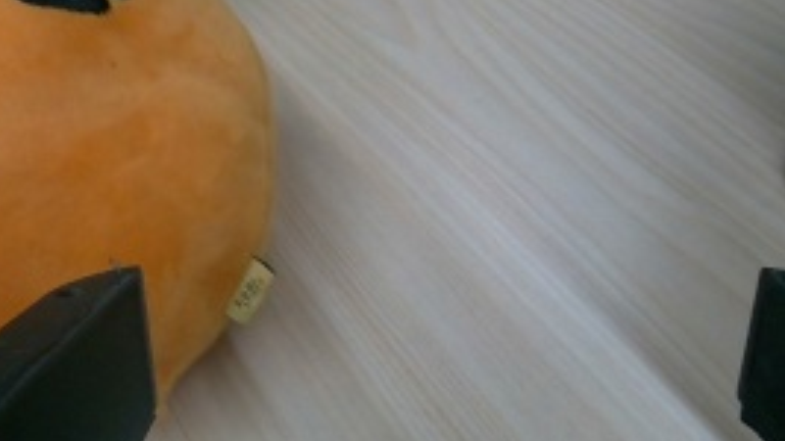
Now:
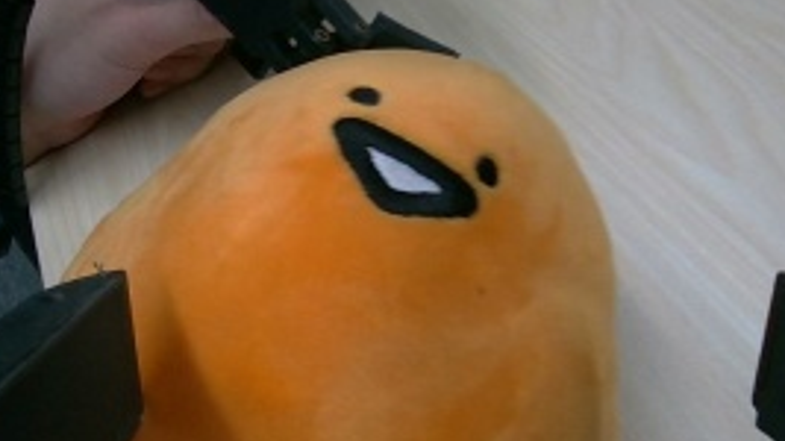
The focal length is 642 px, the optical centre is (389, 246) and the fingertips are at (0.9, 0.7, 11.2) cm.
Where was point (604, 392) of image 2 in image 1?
[239, 156]
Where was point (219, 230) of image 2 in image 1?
out of view
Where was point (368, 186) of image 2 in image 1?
out of view
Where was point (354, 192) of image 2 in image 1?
out of view
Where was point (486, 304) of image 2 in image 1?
[118, 73]
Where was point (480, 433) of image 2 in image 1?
[115, 156]
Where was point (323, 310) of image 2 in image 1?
out of view
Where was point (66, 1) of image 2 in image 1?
out of view
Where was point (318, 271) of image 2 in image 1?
out of view
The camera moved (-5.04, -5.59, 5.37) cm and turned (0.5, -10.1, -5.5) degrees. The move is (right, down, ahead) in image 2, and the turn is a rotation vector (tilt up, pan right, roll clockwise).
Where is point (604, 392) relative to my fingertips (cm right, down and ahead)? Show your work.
Same point in image 1: (239, 156)
Lens distortion: small
Without the rotation = (239, 156) rotated by (-0.5, 10.1, 5.5) degrees = (363, 156)
Shift in x = 363 - 604 = -241 px
Pixels from centre = 363 - 389 = -26 px
Depth = (focal length * move right - pixels from centre * move ahead) / shift = (642 * (-5.04) - (-26) * 5.37) / (-241) = (-3235.68 - (-139.62)) / (-241) = -3096.06 / (-241) = 12.8 cm
Right of the camera = (x - centre x) * depth / focal length = (604 - 389) * 12.8 / 642 = 4.3 cm
Down from the camera = (y - centre y) * depth / focal length = (392 - 246) * 12.8 / 642 = 2.9 cm
From the fingertips = (right, down, depth) - fingertips = (4.3, 2.9, 12.8) - (0.9, 0.7, 11.2) = (3.4, 2.2, 1.6) cm
If I closed now, would that point be between the fingertips? no
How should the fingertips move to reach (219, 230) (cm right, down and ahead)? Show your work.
Same point in image 1: out of view, so can't triangulate
Depth ≈ 10.2 cm
Right of the camera = (x - centre x) * depth / focal length = (219 - 389) * 10.2 / 642 = -2.7 cm
Down from the camera = (y - centre y) * depth / focal length = (230 - 246) * 10.2 / 642 = -0.3 cm
From the fingertips = (right, down, depth) - fingertips = (-2.7, -0.3, 10.2) - (0.9, 0.7, 11.2) = (-3.6, -1.0, -1.0) cm
If I closed now, would that point be between the fingertips? maybe
